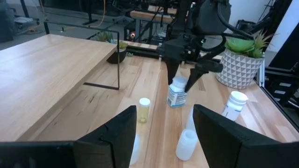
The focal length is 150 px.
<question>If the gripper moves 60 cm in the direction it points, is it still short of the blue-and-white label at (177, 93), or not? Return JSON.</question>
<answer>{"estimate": false}</answer>
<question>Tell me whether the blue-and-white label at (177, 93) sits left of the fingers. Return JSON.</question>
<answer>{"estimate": false}</answer>
